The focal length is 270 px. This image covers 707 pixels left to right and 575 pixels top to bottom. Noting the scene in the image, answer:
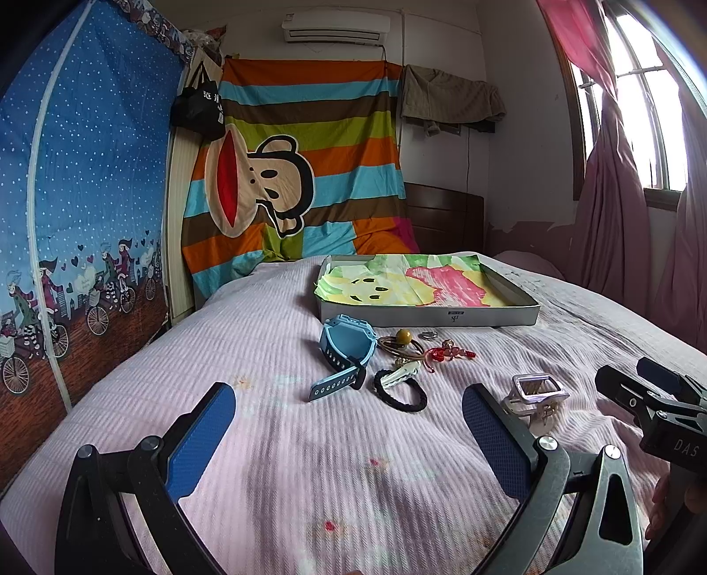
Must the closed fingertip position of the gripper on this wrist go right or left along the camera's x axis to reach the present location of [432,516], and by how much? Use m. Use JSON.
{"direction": "right", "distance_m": 0.045}

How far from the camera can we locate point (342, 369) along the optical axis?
9.24 inches

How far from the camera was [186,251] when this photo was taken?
48.59 inches

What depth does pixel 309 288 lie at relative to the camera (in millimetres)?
428

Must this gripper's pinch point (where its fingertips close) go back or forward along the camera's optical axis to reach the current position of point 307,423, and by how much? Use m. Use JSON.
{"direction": "forward", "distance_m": 0.042}

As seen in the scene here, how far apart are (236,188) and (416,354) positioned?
4.532 feet

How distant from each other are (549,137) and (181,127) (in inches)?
77.76

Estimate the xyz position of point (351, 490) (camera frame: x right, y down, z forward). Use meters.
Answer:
(0.001, 0.102, 0.128)

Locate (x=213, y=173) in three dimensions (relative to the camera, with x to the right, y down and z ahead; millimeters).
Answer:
(-747, -743, 1229)

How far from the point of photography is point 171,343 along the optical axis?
0.671ft

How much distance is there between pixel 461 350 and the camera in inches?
11.18

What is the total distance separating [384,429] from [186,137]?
5.103 feet

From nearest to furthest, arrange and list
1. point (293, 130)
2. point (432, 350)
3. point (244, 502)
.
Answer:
point (244, 502) < point (432, 350) < point (293, 130)

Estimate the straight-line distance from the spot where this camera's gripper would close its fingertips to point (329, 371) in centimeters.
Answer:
10.7

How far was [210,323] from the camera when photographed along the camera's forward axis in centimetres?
24.7

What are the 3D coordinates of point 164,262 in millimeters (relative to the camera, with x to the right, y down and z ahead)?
(-914, -226, 1104)

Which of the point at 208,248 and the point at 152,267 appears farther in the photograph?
the point at 208,248

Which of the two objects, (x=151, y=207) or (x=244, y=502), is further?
(x=151, y=207)

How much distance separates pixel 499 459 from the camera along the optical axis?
70mm

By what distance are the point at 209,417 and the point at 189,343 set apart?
0.502 ft

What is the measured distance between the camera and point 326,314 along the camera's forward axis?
1.138 feet

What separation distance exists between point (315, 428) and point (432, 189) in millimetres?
1859

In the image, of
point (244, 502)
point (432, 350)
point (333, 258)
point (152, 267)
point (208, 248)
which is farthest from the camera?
point (208, 248)

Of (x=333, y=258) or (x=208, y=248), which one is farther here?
(x=208, y=248)

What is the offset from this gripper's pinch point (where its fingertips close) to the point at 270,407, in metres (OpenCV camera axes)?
(-0.055, 0.035, 0.046)

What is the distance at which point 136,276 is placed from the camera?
773 millimetres

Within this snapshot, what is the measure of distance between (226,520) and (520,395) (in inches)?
9.25
